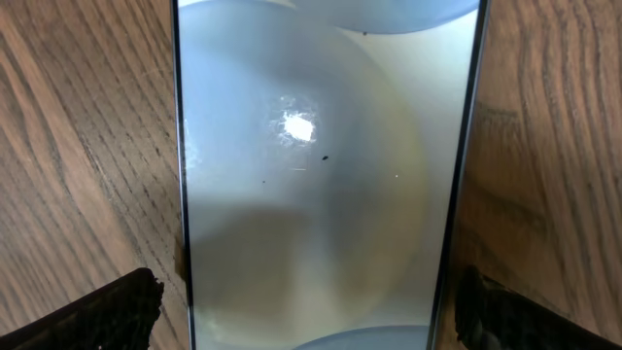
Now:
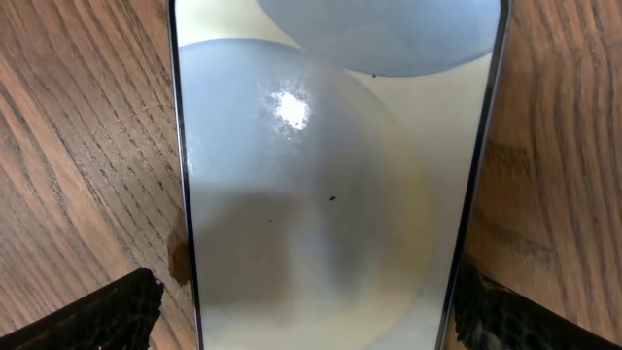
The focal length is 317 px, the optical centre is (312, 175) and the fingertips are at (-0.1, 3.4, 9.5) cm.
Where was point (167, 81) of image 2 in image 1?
[167, 46]
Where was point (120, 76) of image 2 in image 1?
[123, 42]
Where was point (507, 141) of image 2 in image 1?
[498, 104]
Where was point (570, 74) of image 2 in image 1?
[557, 36]
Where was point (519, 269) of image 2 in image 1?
[515, 240]
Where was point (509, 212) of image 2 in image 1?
[502, 179]
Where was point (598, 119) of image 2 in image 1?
[586, 80]
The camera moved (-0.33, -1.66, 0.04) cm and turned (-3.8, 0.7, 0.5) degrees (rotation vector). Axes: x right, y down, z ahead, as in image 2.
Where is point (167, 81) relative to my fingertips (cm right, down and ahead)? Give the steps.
Same point in image 1: (167, 46)
Lens distortion: small
Corrected for the turn = (167, 46) rotated by (3.8, -0.7, -0.5) degrees = (157, 21)
Shift in y = 21 − 81 = -60 px
Pixels from centre = 21 − 175 = -154 px
Depth = (focal length × move down − pixels from centre × move ahead) / shift = (317 × (-1.66) − (-154) × 0.04) / (-60) = (-526.22 − (-6.16)) / (-60) = -520.06 / (-60) = 8.7 cm
Right of the camera = (x − centre x) × depth / focal length = (167 − 312) × 8.7 / 317 = -4.0 cm
Down from the camera = (y − centre y) × depth / focal length = (81 − 175) × 8.7 / 317 = -2.6 cm
From the fingertips = (right, down, depth) − fingertips = (-4.0, -2.6, 8.7) − (-0.1, 3.4, 9.5) = (-3.9, -6.0, -0.8) cm
Would the fingertips close on that exact spot? no
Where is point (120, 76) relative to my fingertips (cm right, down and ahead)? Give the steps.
Same point in image 1: (123, 42)
Lens distortion: small
Corrected for the turn = (123, 42) rotated by (3.8, -0.7, -0.5) degrees = (110, 17)
Shift in y = 17 − 76 = -59 px
Pixels from centre = 17 − 175 = -158 px
Depth = (focal length × move down − pixels from centre × move ahead) / shift = (317 × (-1.66) − (-158) × 0.04) / (-59) = (-526.22 − (-6.32)) / (-59) = -519.9 / (-59) = 8.8 cm
Right of the camera = (x − centre x) × depth / focal length = (120 − 312) × 8.8 / 317 = -5.3 cm
Down from the camera = (y − centre y) × depth / focal length = (76 − 175) × 8.8 / 317 = -2.7 cm
From the fingertips = (right, down, depth) − fingertips = (-5.3, -2.7, 8.8) − (-0.1, 3.4, 9.5) = (-5.2, -6.1, -0.7) cm
Would the fingertips close on that exact spot? no
